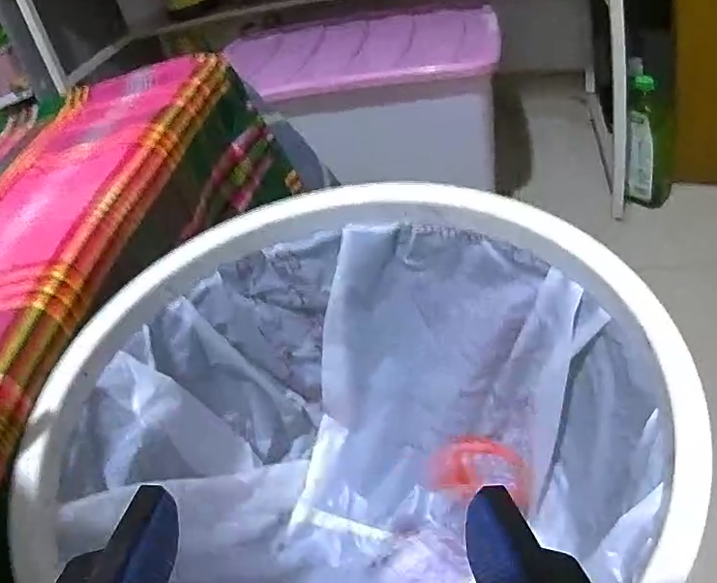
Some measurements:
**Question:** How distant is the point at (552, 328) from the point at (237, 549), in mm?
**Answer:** 189

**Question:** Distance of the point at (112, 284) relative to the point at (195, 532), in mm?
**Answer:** 127

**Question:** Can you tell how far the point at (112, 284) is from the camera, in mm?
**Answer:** 275

